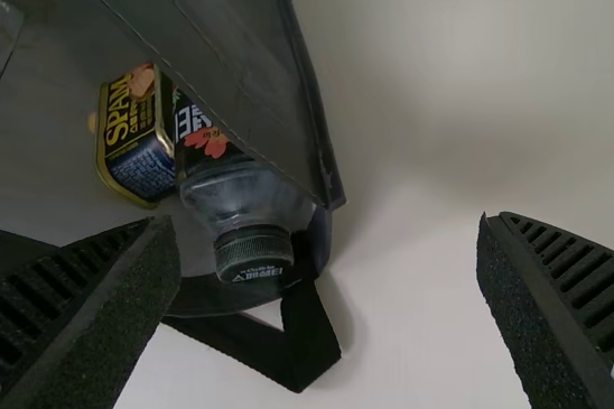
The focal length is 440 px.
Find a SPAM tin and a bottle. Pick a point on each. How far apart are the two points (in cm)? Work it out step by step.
SPAM tin: at (132, 142), depth ≈ 26.8 cm
Bottle: at (250, 210), depth ≈ 22.6 cm
Difference across the image ≈ 9.2 cm
Depth difference = 26.8 − 22.6 = 4.2 cm
Straight-line distance = √(difference across the image² + depth difference²) = √(9.2² + 4.2²) = 10.1 cm
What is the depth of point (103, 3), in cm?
11.7
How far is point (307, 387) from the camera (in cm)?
23.3
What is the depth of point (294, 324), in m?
0.24
